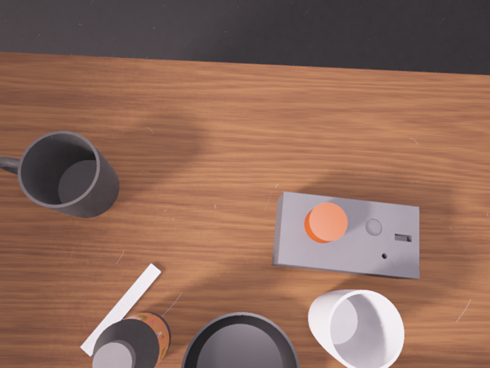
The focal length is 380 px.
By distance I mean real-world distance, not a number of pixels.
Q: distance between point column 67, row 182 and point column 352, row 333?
14.6 inches
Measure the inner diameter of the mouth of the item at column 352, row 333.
2.5 inches
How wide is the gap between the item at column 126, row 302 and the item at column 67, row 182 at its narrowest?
3.2 inches
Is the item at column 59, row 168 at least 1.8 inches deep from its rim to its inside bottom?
yes
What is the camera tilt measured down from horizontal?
76°
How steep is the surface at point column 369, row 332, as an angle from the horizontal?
86°
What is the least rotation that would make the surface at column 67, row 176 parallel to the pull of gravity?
89°
